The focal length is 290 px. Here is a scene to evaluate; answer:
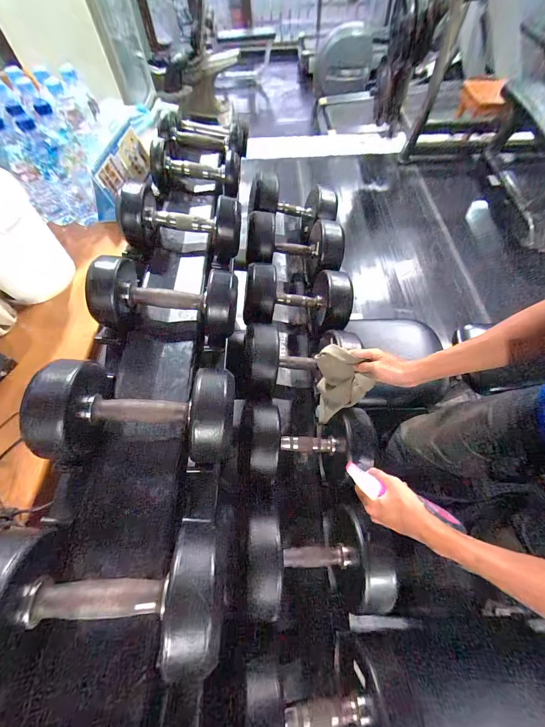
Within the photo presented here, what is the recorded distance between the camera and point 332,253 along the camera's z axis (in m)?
0.935

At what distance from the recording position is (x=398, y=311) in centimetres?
161.9

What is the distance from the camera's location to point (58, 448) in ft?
1.215

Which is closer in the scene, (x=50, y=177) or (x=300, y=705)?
(x=300, y=705)

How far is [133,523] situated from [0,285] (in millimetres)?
563

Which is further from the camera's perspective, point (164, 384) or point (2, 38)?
point (2, 38)

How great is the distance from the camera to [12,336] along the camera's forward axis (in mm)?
627

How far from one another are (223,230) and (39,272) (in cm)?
42.2

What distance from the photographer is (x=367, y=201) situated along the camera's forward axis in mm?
2428

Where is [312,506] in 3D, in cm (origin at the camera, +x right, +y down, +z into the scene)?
(9.1, 32.3, 65.8)

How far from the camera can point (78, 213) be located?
78.0 cm

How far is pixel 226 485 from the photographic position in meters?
0.495

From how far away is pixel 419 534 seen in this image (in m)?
0.406

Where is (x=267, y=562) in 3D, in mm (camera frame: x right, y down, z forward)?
(-9, 339, 497)

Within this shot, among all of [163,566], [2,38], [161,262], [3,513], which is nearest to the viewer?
[163,566]

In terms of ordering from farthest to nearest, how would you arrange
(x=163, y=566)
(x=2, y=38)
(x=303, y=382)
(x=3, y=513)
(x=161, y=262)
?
(x=2, y=38) > (x=303, y=382) > (x=161, y=262) > (x=3, y=513) > (x=163, y=566)

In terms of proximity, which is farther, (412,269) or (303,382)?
(412,269)

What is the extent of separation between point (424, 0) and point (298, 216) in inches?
75.34

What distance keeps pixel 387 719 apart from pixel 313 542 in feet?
0.844

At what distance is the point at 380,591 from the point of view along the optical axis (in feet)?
1.653

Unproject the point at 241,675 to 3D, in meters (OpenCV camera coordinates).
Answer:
(-0.050, 0.500, 0.466)

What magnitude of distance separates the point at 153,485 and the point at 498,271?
2714 millimetres

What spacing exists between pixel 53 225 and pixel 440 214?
8.649ft
